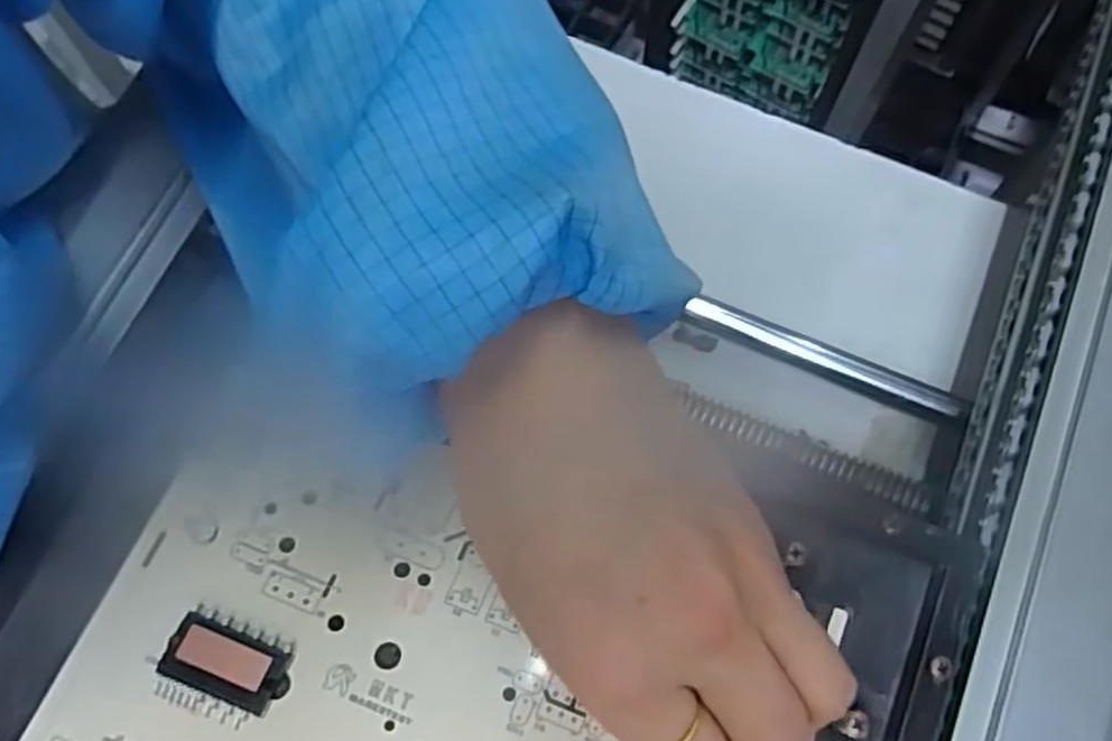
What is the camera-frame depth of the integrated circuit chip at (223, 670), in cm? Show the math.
Opposite edges: (167, 640), (287, 690)
True span parallel to the image plane ≈ 3.7 cm
Apparent span = √((287 - 167)² + (690 - 640)²) = 130 px
Focal length ≈ 840 px
Distance from the camera = focal length × true span / apparent span = 840 × 3.7 / 130 = 23.9 cm
